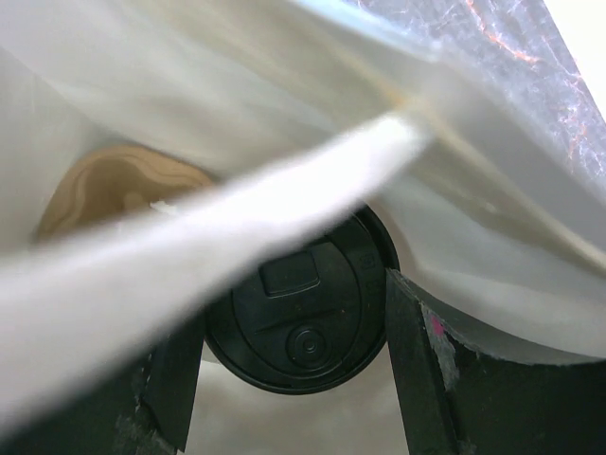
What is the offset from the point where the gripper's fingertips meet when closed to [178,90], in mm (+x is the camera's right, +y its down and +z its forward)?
(-97, -132, 148)

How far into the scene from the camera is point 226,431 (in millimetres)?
279

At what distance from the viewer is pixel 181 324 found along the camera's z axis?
0.11 metres

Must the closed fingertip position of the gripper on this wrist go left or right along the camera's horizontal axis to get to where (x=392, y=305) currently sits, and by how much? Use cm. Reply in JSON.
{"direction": "right", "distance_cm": 3.4}

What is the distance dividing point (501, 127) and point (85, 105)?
40.7 centimetres

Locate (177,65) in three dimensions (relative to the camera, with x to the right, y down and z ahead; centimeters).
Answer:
(-9.9, -12.9, 29.3)

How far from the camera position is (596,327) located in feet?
1.21

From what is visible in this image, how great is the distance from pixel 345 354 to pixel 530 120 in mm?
401

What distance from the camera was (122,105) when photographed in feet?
0.97

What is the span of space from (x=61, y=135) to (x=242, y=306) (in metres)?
0.24

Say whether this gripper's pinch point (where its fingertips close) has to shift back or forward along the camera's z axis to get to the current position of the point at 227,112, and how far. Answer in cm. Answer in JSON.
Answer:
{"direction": "forward", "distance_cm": 15.7}

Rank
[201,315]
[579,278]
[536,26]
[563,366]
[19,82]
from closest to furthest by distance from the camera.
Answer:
[563,366]
[201,315]
[19,82]
[579,278]
[536,26]

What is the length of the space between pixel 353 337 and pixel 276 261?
0.04m

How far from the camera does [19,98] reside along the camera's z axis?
25.9 cm

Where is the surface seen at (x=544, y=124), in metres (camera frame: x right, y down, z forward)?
(0.278, -0.118, 0.418)

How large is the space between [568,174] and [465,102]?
0.467 ft

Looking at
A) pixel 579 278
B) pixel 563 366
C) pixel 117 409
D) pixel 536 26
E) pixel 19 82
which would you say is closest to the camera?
pixel 563 366

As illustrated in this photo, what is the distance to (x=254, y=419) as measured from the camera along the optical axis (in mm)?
282

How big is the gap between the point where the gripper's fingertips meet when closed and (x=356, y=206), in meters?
0.04

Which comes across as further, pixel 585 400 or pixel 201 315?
pixel 201 315

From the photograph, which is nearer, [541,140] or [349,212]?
[349,212]

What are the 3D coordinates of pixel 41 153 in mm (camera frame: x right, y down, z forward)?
(-197, -57, 278)

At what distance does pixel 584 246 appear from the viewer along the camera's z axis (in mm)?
390

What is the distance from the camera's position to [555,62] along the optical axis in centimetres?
44.6

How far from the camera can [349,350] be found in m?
0.14

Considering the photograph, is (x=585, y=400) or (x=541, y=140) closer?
(x=585, y=400)

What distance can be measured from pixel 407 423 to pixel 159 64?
0.29 metres
